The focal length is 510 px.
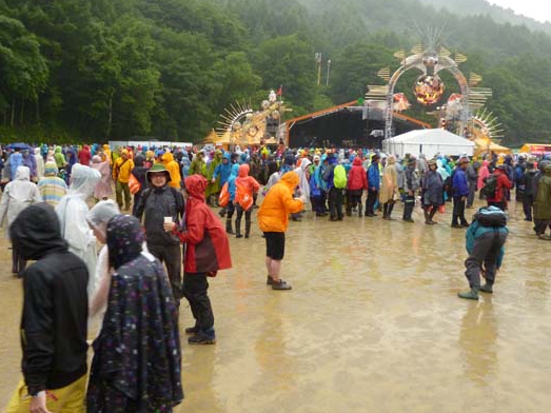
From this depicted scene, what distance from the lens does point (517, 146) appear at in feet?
248

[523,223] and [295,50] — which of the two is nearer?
[523,223]

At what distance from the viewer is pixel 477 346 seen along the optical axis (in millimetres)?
5072

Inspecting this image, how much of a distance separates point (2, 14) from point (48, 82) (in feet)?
21.2

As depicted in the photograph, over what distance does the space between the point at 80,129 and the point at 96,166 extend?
105ft

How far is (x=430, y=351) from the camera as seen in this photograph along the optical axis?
4.90 metres

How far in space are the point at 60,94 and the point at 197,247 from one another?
3933 centimetres

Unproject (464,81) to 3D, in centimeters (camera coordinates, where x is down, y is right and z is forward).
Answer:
(-795, 1196, 3279)

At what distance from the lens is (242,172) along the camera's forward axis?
8.73 meters

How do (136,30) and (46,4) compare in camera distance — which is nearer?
(46,4)

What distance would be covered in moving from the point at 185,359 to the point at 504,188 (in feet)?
28.9

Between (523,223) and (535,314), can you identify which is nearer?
(535,314)

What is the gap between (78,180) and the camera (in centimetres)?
459

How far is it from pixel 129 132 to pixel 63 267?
138ft

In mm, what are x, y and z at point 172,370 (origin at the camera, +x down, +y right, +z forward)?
(837, -530, 2631)

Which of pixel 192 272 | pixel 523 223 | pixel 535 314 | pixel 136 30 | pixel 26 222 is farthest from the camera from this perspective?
pixel 136 30

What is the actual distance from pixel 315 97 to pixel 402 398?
233ft

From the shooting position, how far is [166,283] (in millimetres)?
2667

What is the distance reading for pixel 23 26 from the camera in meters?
31.8

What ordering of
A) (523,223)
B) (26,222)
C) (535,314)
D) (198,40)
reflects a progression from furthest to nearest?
(198,40), (523,223), (535,314), (26,222)

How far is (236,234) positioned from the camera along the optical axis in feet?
33.3

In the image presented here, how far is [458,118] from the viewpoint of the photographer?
33859mm

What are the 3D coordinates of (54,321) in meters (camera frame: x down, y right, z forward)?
(0.54, -1.03, 2.37)
